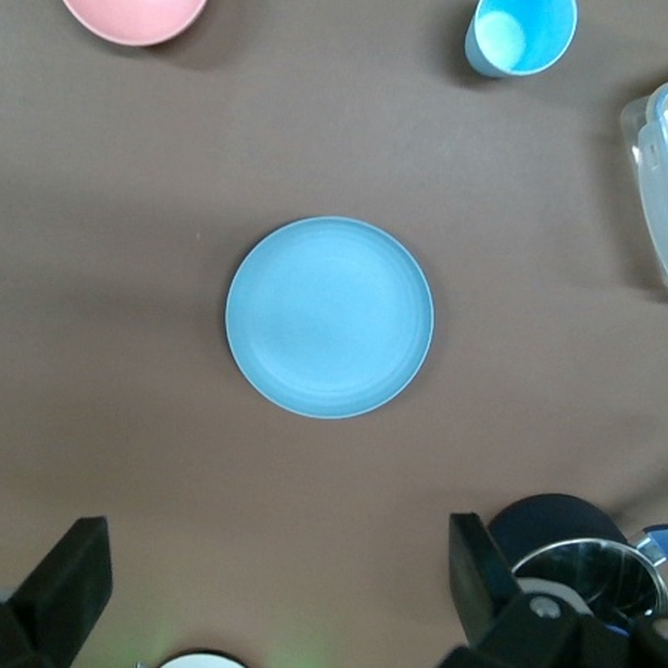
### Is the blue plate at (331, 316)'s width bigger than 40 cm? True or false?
false

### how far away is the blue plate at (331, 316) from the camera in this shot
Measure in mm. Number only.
576

